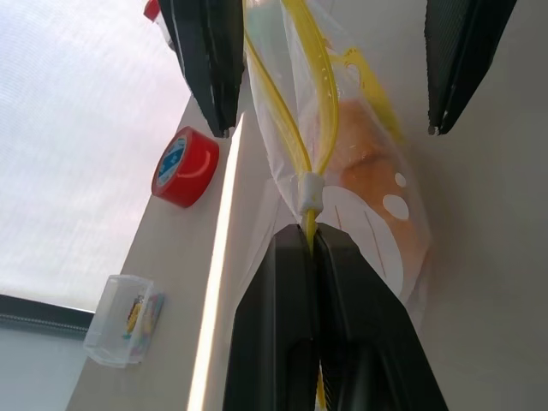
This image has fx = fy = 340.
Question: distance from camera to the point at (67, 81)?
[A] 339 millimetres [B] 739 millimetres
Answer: [B] 739 millimetres

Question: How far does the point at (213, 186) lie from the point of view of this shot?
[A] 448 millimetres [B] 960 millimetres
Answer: [A] 448 millimetres

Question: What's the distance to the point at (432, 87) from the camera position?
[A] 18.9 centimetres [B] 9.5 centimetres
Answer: [B] 9.5 centimetres

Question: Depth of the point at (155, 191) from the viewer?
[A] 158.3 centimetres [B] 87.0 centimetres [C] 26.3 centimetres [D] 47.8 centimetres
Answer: [D] 47.8 centimetres

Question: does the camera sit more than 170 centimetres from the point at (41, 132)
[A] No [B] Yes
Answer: [A] No

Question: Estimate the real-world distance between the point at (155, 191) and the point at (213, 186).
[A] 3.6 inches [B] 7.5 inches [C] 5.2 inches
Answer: [A] 3.6 inches

